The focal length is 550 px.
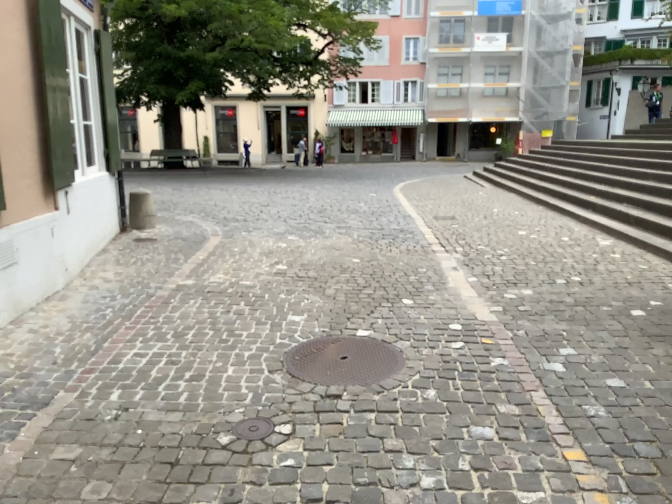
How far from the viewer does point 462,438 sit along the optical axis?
239cm

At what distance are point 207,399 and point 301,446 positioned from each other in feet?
2.04

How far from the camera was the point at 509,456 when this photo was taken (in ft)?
7.39

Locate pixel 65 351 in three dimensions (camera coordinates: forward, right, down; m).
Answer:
(3.22, -1.55, 0.58)

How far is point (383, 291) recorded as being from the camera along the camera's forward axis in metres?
4.38

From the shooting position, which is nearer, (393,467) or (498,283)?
(393,467)

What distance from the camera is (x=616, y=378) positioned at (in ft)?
9.48

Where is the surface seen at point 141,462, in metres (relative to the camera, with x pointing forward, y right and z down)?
(2.22, -0.76, 0.85)

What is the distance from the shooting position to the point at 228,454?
228 cm

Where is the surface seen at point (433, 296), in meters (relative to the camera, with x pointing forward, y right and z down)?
(4.23, 0.79, 0.34)

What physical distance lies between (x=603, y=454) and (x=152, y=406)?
2.02 meters

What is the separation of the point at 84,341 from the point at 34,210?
1.39 meters

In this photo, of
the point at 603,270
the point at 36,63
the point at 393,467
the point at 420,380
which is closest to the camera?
the point at 393,467

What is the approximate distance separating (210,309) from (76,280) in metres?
1.37

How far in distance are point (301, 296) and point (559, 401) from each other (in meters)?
2.09

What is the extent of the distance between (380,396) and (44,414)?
5.24ft

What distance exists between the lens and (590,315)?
381cm

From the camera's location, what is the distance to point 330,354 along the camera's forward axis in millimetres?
3211

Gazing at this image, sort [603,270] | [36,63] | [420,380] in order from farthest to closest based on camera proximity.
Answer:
[603,270] > [36,63] > [420,380]

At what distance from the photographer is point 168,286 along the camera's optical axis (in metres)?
4.41

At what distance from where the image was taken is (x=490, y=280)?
4.61m
